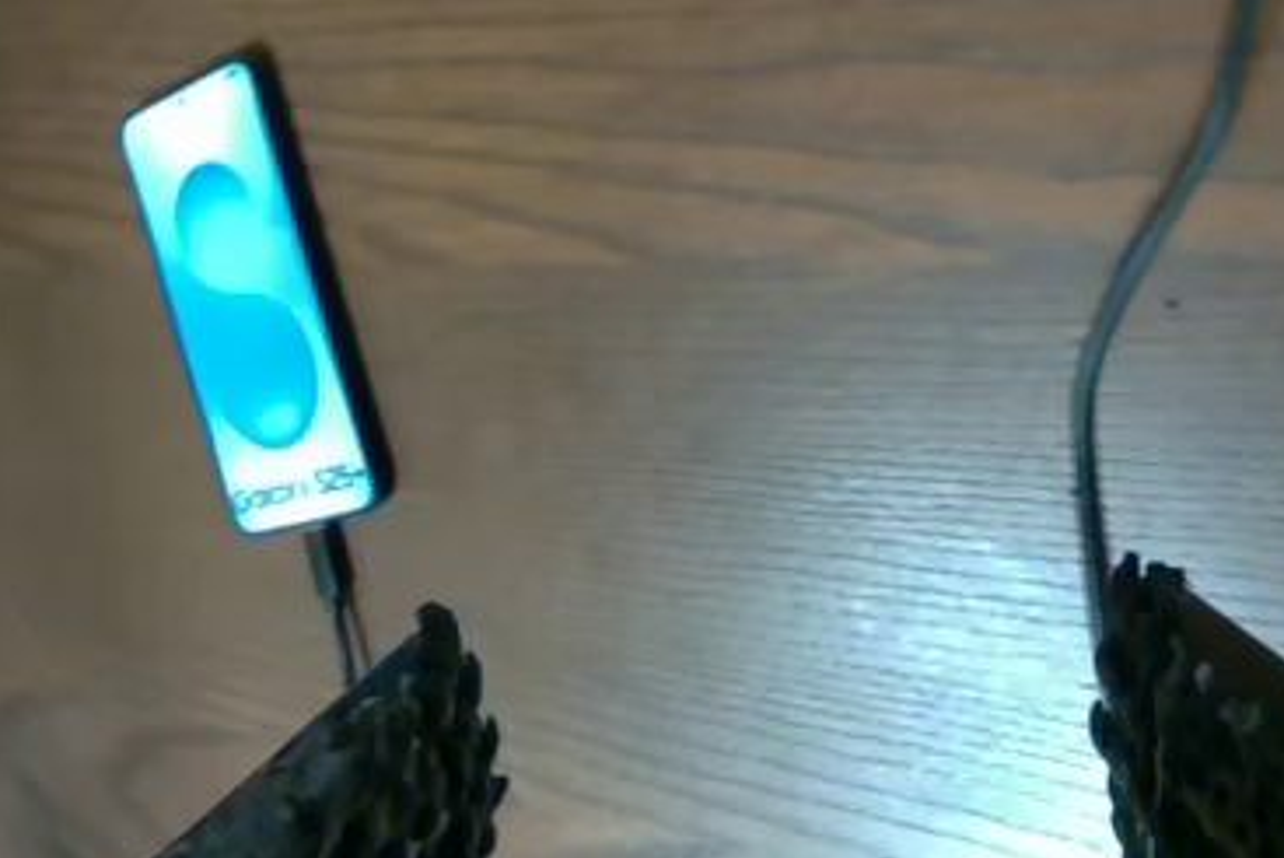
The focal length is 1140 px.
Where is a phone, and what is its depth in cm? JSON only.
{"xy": [211, 148], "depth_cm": 38.2}
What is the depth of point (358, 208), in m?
0.370
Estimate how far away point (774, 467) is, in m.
0.319
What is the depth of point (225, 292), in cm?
38.9
